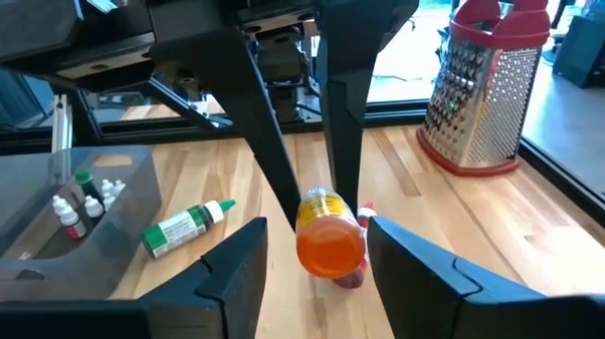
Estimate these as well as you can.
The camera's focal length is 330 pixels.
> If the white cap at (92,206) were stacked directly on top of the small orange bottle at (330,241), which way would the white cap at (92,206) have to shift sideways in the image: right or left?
right
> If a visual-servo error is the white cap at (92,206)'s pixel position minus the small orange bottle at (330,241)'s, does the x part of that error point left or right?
left
